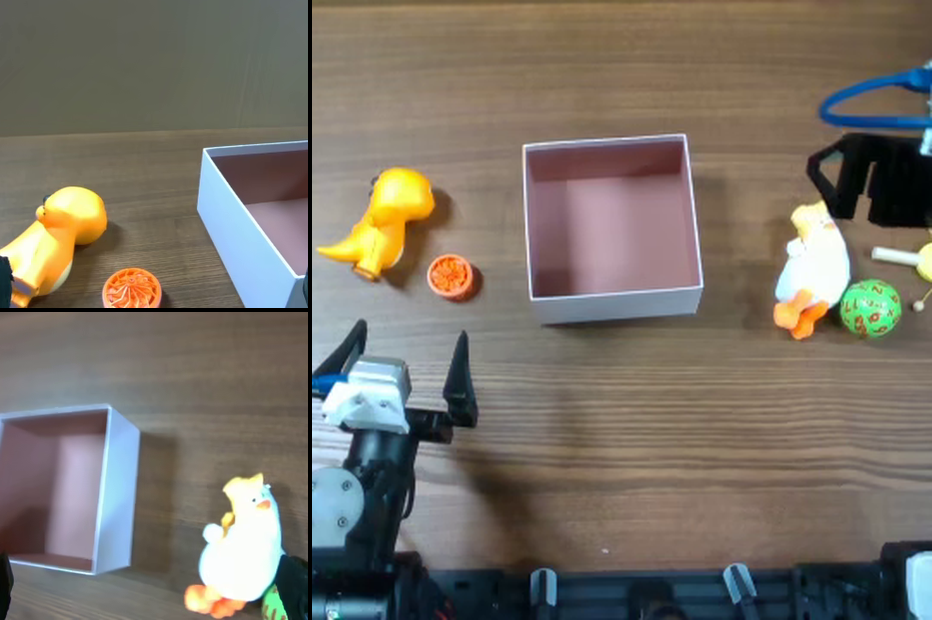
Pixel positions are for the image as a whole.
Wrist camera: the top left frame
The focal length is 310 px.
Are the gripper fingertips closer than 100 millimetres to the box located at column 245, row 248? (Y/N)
N

